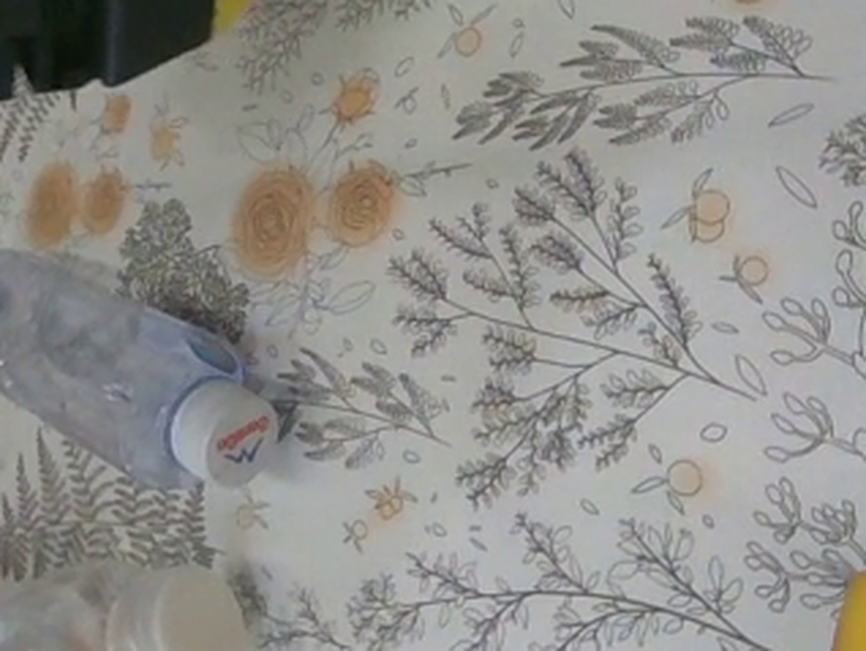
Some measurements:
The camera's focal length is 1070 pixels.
**Say right or left: which way should the white cap near (224, 429) move to be centred horizontally in this photo?**
Right

**Please say whether the white cap near (224, 429) is too wide for gripper fingers that open to 3 in.**
Nope

